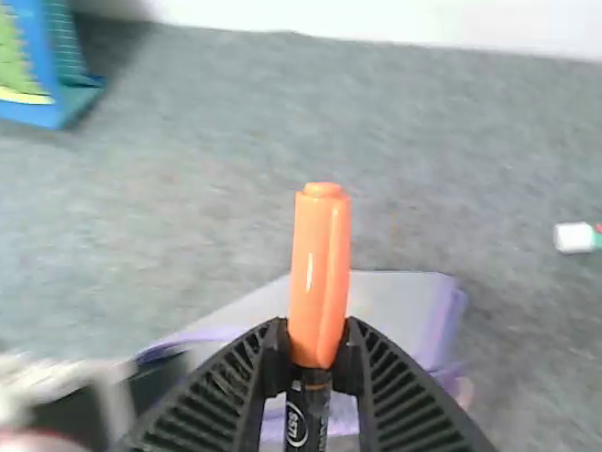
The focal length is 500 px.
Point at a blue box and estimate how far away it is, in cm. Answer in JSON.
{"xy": [30, 54], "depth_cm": 48.9}
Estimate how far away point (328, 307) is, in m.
0.122
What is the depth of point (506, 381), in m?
0.344
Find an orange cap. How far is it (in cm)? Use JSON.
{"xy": [321, 264], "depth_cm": 11.8}
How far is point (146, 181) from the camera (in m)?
0.483
